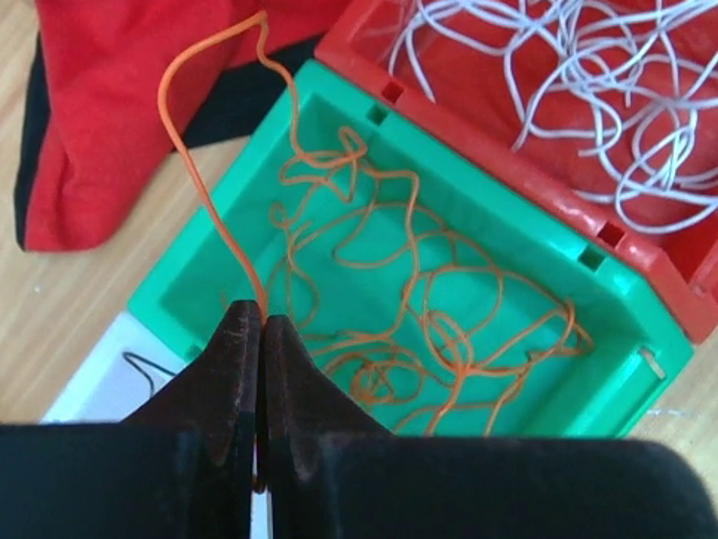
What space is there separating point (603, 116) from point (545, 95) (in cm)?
2.6

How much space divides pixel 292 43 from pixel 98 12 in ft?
0.32

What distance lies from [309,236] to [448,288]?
69 mm

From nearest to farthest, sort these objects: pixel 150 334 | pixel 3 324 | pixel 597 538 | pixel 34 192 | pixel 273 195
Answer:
pixel 597 538
pixel 150 334
pixel 273 195
pixel 34 192
pixel 3 324

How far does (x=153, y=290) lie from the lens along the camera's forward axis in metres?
0.24

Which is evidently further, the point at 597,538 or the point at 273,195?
the point at 273,195

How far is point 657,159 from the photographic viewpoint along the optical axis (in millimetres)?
284

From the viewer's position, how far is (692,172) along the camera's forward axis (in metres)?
0.29

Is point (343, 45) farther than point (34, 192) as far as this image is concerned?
No

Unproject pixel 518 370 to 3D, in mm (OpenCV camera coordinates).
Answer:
(67, 43, 291)

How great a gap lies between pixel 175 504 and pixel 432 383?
27.2cm

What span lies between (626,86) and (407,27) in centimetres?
9.5

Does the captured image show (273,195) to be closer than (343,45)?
No

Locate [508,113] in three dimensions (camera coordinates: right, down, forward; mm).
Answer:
(67, -72, 305)

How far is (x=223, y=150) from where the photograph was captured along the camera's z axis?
32.2 centimetres

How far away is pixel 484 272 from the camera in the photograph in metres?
0.30

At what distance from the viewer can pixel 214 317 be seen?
0.27 meters

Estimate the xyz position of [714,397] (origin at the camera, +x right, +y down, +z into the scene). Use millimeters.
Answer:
(147, 53, 294)

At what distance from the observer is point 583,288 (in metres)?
0.24

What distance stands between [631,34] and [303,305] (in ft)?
0.58

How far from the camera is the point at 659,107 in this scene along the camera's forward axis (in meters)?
0.28

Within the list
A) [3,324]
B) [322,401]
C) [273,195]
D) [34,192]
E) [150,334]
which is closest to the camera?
[322,401]

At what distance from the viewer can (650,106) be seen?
28.7cm
